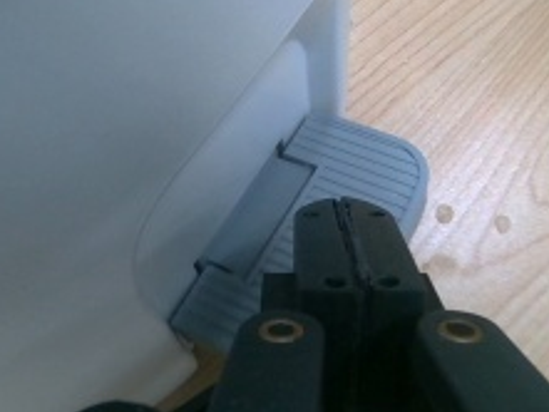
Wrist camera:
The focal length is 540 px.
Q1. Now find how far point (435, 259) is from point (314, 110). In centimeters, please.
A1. 5.4

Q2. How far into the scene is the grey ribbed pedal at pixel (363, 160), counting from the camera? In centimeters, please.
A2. 12.1

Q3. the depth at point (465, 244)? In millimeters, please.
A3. 149

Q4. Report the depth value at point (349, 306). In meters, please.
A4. 0.076

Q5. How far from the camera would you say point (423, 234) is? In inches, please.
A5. 6.0

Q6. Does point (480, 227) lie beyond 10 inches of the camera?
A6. no

